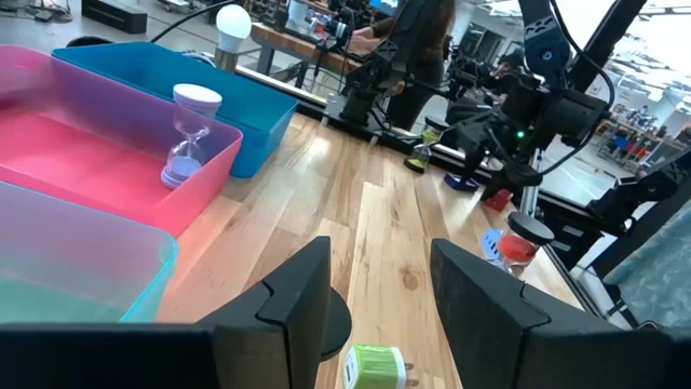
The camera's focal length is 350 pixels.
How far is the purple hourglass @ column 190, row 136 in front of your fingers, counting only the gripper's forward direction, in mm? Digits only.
259
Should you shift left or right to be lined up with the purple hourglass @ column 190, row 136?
left
